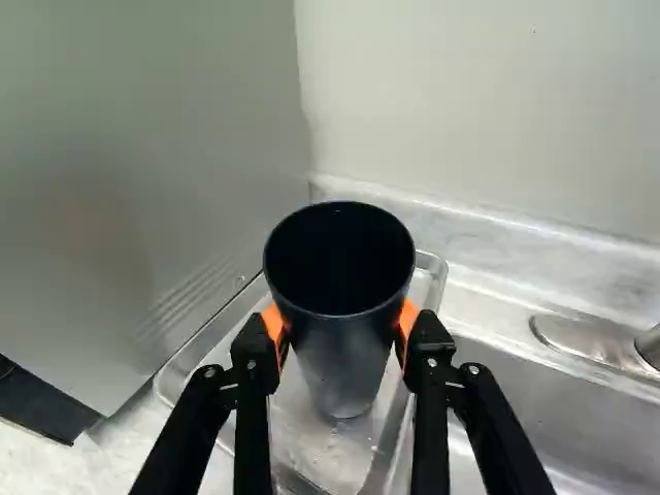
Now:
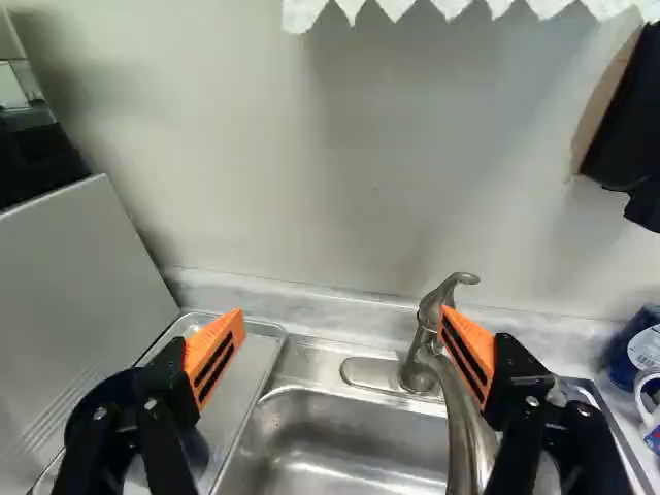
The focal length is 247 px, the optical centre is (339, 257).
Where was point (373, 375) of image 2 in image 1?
[587, 342]
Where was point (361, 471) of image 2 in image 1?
hidden
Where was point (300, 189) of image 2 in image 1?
[562, 32]
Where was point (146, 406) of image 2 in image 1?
on the gripper
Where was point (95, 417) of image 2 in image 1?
on the gripper
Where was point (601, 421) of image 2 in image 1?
on the gripper
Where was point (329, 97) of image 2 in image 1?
out of view
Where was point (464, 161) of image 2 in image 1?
out of view
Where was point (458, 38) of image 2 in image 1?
out of view
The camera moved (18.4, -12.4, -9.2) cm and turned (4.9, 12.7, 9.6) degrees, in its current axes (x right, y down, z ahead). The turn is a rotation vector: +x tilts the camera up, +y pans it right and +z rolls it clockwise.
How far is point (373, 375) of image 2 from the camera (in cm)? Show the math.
Match in image 1: (587, 342)
Lens distortion: too large to triangulate
Estimated depth ≈ 43.1 cm
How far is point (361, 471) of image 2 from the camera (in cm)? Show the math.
Match in image 1: hidden, so can't triangulate
Estimated depth ≈ 47.5 cm
